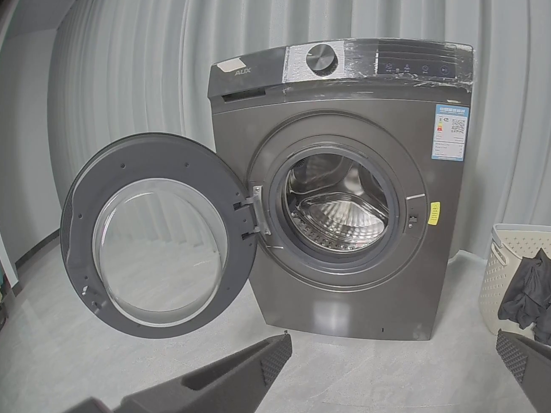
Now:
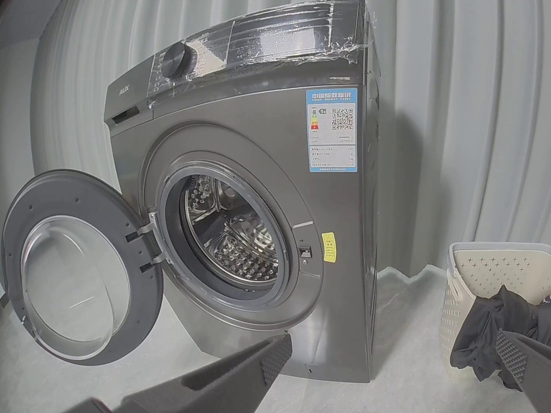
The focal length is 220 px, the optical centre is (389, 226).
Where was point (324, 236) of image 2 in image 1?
[432, 204]
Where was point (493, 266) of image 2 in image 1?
[523, 244]
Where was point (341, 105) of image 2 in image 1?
[458, 117]
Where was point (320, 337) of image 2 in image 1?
[404, 293]
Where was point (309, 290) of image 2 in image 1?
[406, 251]
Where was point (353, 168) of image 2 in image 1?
[460, 159]
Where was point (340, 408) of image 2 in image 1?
[407, 363]
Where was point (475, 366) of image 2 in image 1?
[521, 315]
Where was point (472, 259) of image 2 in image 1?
[508, 238]
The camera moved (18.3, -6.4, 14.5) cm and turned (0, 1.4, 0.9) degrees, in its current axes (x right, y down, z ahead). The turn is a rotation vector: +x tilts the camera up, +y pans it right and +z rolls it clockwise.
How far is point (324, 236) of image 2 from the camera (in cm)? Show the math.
In image 1: (432, 204)
Lens distortion: small
Corrected for the turn = (432, 204) rotated by (0, -1.4, -0.9) degrees = (426, 203)
Disparity in x = 426 − 324 = 102 px
Pixels from centre = 426 − 389 = 37 px
Depth = (focal length × move right − pixels from centre × move ahead) / disparity = (220 × 18.3 − 37 × 14.5) / 102 = (4026 − 536.5) / 102 = 3489.5 / 102 = 34.2 cm
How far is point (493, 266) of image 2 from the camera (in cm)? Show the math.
In image 1: (523, 244)
Lens distortion: too large to triangulate
Estimated depth ≈ 66.3 cm
